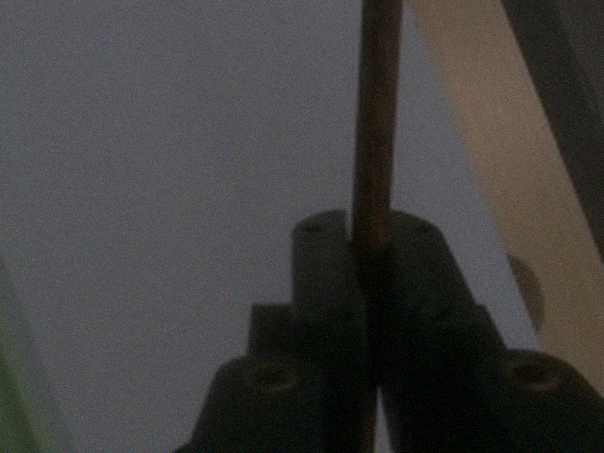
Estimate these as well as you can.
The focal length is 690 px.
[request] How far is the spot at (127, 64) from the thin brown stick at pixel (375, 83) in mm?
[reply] Roughly 182 millimeters
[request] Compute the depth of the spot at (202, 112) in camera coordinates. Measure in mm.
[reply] Roughly 263 millimeters
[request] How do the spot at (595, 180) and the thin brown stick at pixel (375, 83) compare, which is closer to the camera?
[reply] The thin brown stick at pixel (375, 83)
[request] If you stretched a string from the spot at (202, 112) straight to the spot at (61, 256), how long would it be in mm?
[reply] Roughly 78 millimeters
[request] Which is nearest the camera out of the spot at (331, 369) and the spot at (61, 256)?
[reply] The spot at (331, 369)
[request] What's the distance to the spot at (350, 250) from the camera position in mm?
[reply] Roughly 96 millimeters
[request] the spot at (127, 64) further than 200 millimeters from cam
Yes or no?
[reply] Yes
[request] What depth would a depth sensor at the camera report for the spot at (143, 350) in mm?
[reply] Roughly 233 millimeters
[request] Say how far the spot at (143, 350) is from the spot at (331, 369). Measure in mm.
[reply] Roughly 168 millimeters
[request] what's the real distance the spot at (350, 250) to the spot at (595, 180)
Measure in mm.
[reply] Roughly 913 millimeters
